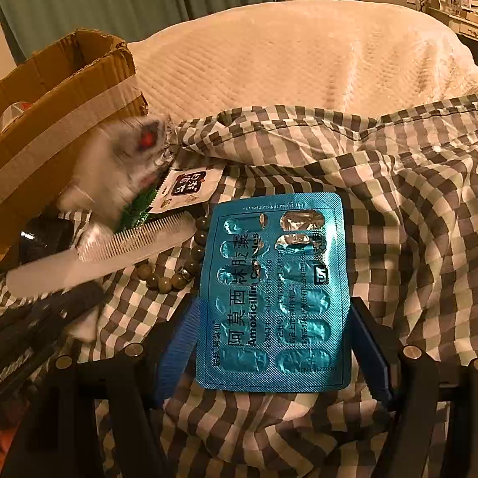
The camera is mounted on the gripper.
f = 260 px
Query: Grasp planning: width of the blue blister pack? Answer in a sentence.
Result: From the image, the width of the blue blister pack is estimated at 2.7 inches.
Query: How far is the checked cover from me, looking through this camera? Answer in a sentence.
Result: The estimated depth of the checked cover from the camera is 4.8 inches.
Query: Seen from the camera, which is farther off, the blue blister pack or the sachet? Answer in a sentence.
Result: Between the blue blister pack and the sachet, the one lying at greater depth is the sachet.
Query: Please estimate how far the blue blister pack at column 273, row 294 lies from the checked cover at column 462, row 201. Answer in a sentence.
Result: As the crow flies, the blue blister pack to the checked cover is 4.7 inches.
